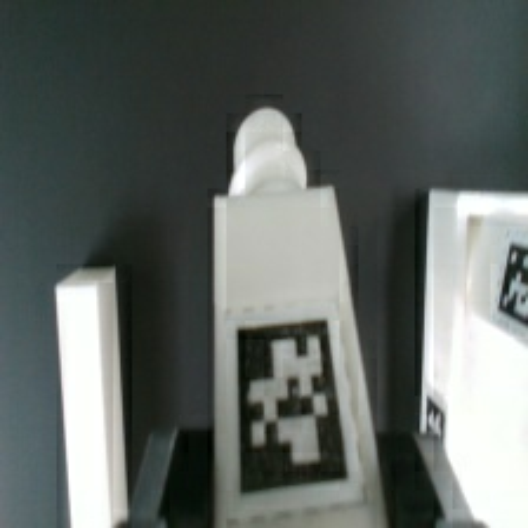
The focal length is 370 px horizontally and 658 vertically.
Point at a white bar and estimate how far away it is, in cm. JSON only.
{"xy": [88, 390], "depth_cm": 19.6}
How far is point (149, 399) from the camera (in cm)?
22.6
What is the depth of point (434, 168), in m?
0.23
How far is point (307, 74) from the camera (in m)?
0.22
